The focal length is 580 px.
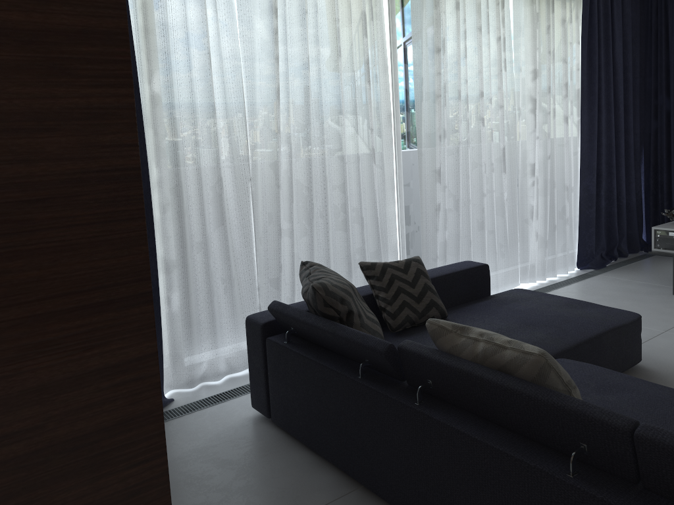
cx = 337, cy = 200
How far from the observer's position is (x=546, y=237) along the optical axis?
4.98 meters

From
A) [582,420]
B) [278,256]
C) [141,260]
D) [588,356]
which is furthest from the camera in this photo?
[278,256]

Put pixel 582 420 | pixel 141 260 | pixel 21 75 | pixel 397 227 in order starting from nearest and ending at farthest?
pixel 21 75, pixel 141 260, pixel 582 420, pixel 397 227

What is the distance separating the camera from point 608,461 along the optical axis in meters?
1.46

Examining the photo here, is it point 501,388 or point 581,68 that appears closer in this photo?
point 501,388

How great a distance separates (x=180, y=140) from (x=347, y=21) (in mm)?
1346

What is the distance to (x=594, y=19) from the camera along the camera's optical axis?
5.21 m

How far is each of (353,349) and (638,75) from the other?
16.2 feet

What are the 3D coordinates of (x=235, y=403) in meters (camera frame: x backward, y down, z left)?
(-3.00, 1.05, 0.52)

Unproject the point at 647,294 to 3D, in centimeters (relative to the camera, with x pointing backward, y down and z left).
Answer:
(-450, 72, -240)

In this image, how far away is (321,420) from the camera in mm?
2356

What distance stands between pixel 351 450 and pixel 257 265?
4.65 feet

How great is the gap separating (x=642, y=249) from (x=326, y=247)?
158 inches

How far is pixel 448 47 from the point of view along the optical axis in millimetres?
4216

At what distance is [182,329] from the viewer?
3.15 m

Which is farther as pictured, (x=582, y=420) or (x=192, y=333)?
(x=192, y=333)

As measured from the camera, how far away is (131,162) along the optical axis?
126 cm

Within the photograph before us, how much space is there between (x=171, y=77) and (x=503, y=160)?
106 inches

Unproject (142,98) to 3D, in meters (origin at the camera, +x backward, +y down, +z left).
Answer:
(-2.94, -0.51, 0.98)

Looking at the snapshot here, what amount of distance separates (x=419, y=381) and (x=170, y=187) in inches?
67.6

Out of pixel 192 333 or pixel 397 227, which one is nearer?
pixel 192 333

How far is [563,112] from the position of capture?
5037mm

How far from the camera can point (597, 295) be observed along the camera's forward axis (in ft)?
14.9
